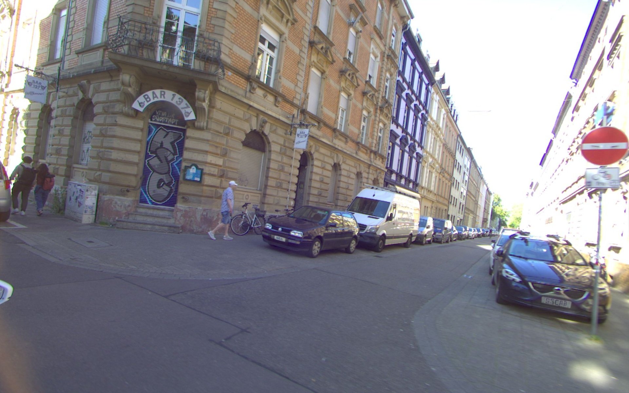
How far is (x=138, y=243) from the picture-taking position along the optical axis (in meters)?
7.96

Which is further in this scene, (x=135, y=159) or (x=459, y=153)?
(x=459, y=153)

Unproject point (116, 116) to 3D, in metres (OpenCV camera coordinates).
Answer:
(-5.97, -2.57, 9.68)

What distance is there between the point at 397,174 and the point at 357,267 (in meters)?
18.7

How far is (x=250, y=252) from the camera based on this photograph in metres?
8.80

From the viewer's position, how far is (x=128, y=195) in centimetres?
971

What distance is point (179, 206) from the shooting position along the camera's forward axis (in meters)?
10.1

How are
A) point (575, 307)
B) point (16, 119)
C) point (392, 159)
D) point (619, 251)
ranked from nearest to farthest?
point (575, 307)
point (619, 251)
point (16, 119)
point (392, 159)

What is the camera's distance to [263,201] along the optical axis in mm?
12886

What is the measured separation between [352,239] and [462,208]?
59.0 meters

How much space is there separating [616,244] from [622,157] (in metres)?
9.61

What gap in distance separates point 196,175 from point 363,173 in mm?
12925

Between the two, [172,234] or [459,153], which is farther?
[459,153]

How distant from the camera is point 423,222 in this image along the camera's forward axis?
20.9 meters

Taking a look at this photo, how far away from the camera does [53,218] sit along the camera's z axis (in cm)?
996

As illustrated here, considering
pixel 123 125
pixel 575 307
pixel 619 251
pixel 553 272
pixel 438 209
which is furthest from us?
pixel 438 209

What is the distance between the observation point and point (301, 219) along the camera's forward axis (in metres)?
10.1

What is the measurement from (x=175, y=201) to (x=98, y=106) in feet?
12.6

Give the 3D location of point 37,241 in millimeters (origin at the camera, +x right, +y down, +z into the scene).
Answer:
(-5972, 751, 6931)

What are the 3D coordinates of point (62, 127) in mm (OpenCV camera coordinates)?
(-9120, -2704, 11625)

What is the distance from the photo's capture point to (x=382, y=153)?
23209mm

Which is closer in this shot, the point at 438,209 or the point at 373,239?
the point at 373,239

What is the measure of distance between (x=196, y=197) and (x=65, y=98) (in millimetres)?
6428
